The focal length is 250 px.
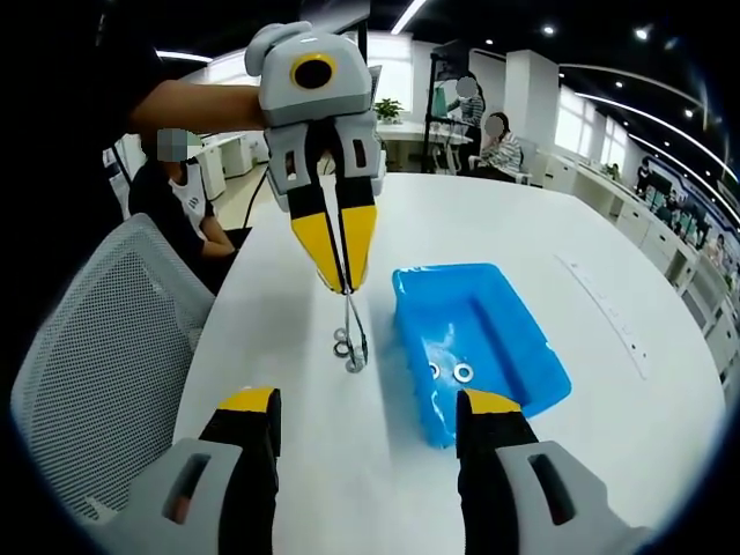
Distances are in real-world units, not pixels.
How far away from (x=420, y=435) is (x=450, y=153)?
7.947ft

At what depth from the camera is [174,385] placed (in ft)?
0.62

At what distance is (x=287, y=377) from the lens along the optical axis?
0.20m

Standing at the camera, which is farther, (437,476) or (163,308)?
(163,308)

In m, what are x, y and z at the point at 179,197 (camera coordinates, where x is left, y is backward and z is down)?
(0.593, -0.544, -0.262)

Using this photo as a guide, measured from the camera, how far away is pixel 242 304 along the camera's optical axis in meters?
0.27

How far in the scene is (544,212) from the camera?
0.55 m

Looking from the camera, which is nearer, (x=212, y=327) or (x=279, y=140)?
(x=279, y=140)

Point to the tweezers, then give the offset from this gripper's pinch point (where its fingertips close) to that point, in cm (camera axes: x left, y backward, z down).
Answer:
[352, 324], offset (2.6, -13.0, -1.7)

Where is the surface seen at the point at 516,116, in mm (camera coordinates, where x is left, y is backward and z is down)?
(-2330, -2763, -2693)

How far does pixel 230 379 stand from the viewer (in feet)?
0.64

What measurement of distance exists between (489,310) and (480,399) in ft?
0.62

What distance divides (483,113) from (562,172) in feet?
4.63

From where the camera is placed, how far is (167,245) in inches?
8.64

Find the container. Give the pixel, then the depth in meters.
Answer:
[509, 347], 0.217 meters

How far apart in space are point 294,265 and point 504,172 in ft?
6.86

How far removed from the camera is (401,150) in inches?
101.57

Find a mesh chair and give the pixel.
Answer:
(104, 347)

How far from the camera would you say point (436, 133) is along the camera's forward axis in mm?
1779
